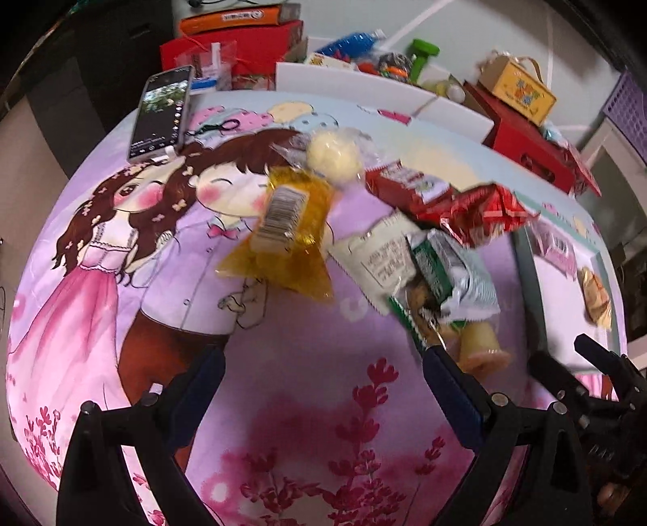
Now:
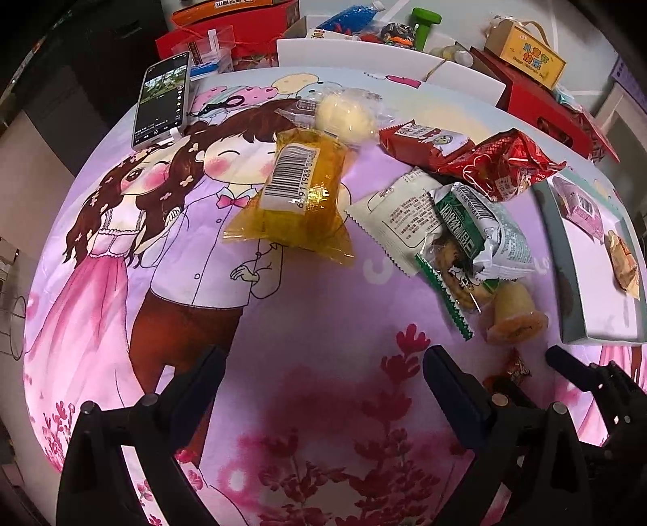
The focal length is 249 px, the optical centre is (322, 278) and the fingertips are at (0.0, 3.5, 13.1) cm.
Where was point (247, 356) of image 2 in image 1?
[232, 380]
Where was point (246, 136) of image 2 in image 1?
[239, 166]
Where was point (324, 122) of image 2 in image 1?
[315, 162]
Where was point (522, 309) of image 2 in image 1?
[486, 347]
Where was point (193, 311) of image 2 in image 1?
[182, 335]
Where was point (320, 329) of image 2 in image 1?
[299, 359]
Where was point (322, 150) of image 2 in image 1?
[311, 194]
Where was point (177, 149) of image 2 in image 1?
[171, 169]
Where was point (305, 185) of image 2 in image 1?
[293, 230]
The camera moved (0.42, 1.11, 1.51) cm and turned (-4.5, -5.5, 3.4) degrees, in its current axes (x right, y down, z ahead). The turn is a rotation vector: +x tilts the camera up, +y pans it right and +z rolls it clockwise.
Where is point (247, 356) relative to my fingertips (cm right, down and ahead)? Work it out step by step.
Match in image 1: (232, 380)
Lens distortion: too large to triangulate
Depth: about 14.0 cm
Right of the camera: about -4.5 cm
Down from the camera: about 4.7 cm
From the fingertips = (right, down, depth) - fingertips = (-4.5, 4.7, 14.0) - (0.0, 3.5, 13.1) = (-4.5, 1.2, 0.9) cm
Between the fingers? maybe
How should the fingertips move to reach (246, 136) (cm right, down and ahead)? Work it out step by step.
Match in image 1: (239, 166)
Lens distortion: too large to triangulate
Depth: about 19.7 cm
Right of the camera: about -7.0 cm
Down from the camera: about -13.2 cm
From the fingertips = (right, down, depth) - fingertips = (-7.0, -13.2, 19.7) - (0.0, 3.5, 13.1) = (-7.0, -16.7, 6.6) cm
Between the fingers? no
